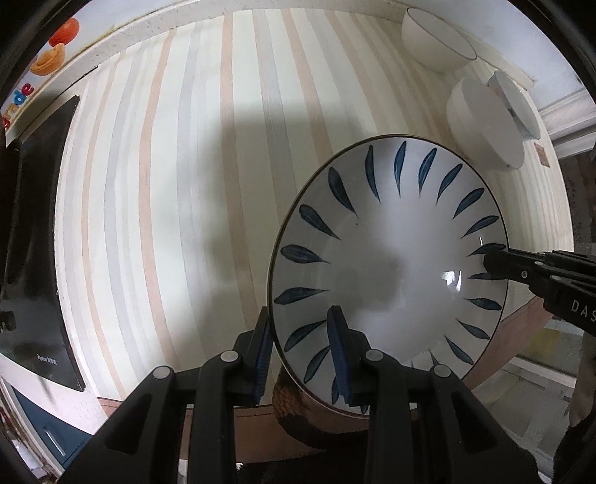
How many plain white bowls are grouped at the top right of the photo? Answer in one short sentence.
There are three plain white bowls.
the depth at the spot at pixel (372, 242)? Give it in centimetres.
The spot at pixel (372, 242) appears at a camera distance of 15 centimetres.
Is the spot at pixel (361, 235) nearer the camera than the spot at pixel (264, 109) is?
Yes.
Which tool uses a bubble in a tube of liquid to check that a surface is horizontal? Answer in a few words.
A spirit level
If I'm looking through this camera, how far away is the striped tabletop @ (168, 185)? Give it in centimetres.
In this image, the depth of the striped tabletop @ (168, 185) is roughly 16 centimetres.
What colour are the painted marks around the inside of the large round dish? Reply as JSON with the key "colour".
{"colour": "blue"}
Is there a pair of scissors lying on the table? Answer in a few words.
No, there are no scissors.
I want to know how far the leaf-patterned bowl @ (387, 260) is from the camera. Give it in centimetres.
Looking through the camera, the leaf-patterned bowl @ (387, 260) is about 15 centimetres away.
